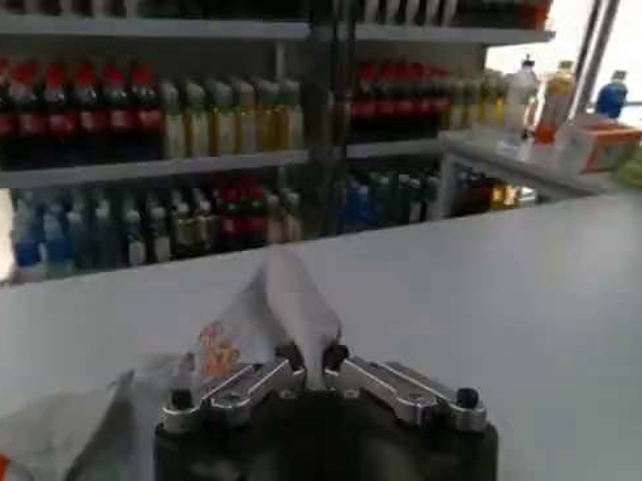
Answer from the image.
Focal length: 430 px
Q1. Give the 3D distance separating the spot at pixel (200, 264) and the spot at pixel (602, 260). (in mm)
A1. Looks like 533 mm.

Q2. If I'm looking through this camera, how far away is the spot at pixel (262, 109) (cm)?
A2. Estimated at 128.1 cm.

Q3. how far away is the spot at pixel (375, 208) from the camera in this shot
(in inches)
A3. Estimated at 61.6 in.

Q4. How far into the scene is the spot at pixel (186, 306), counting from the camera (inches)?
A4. It's 17.5 in away.

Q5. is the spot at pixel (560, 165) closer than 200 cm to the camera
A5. Yes

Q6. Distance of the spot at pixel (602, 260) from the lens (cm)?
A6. Its depth is about 60.9 cm.

